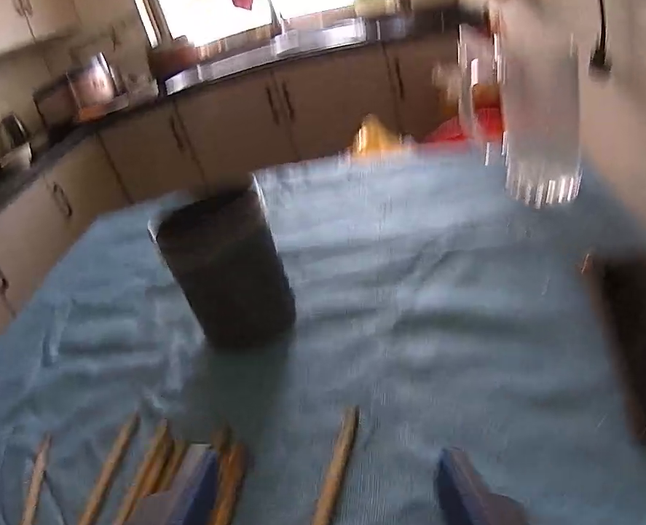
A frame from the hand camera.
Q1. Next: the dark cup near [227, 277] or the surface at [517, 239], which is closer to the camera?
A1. dark cup near [227, 277]

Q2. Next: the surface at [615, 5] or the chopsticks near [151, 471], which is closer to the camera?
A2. chopsticks near [151, 471]

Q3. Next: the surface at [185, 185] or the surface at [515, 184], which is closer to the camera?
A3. surface at [515, 184]

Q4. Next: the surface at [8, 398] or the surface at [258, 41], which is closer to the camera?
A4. surface at [8, 398]

